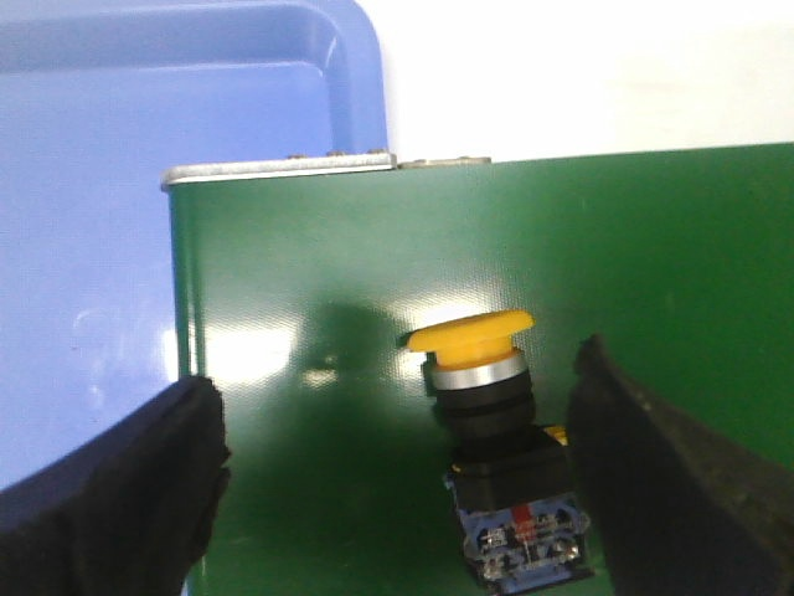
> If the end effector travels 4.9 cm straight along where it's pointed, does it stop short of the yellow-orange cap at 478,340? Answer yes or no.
yes
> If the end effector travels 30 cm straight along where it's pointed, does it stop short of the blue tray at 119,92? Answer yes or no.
no
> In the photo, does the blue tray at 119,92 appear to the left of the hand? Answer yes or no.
yes
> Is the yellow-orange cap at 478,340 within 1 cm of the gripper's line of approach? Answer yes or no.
no
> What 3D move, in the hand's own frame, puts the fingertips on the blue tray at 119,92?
11.7 cm left, 5.2 cm up, 18.0 cm forward
